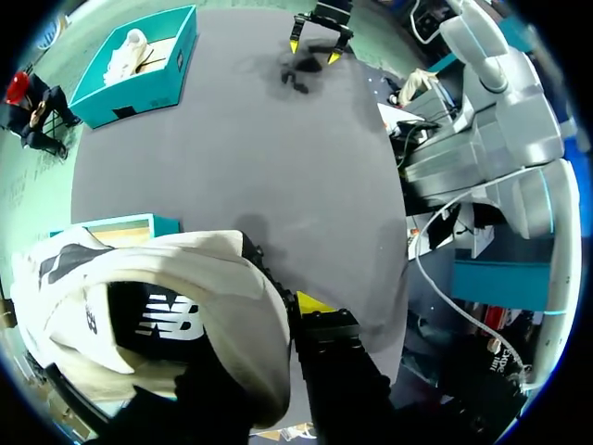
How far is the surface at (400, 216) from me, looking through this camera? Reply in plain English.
About 53.3 centimeters.

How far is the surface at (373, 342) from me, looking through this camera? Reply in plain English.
About 48.5 centimeters.

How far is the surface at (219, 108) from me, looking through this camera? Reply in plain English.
About 40.6 centimeters.

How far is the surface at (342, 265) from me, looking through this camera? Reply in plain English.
About 46.7 centimeters.

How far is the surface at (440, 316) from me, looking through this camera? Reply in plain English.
About 163.6 centimeters.

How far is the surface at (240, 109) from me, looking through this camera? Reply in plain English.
About 42.1 centimeters.

